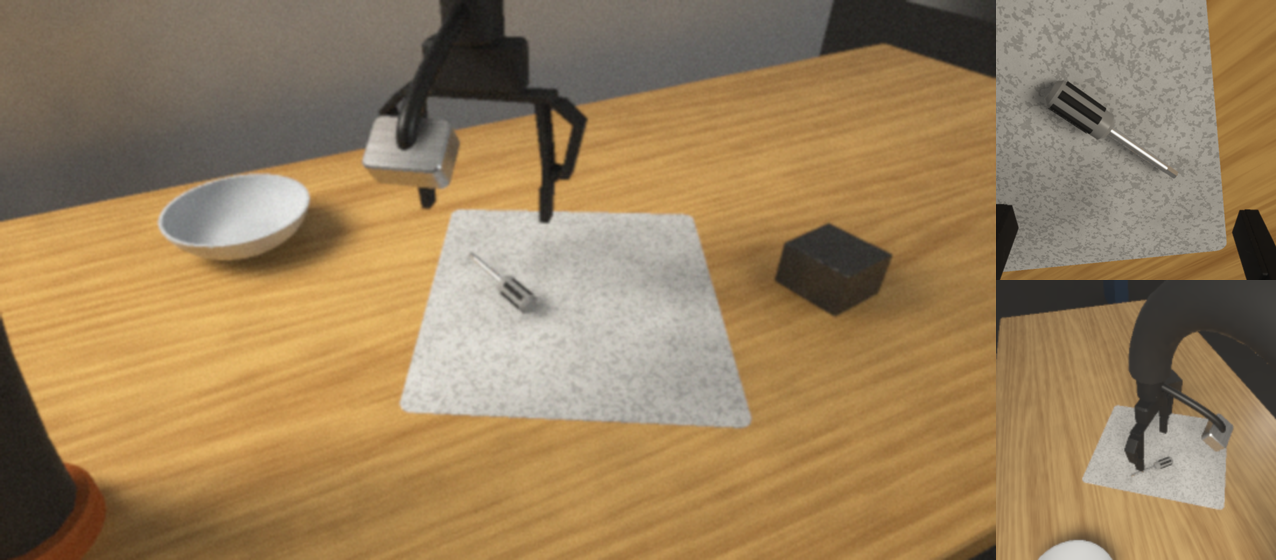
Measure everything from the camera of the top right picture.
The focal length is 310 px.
the screwdriver lateral offset from the gripper axis (m; positive means right) ... -0.020
the screwdriver forward distance from tips along the tool axis (m) ... 0.065
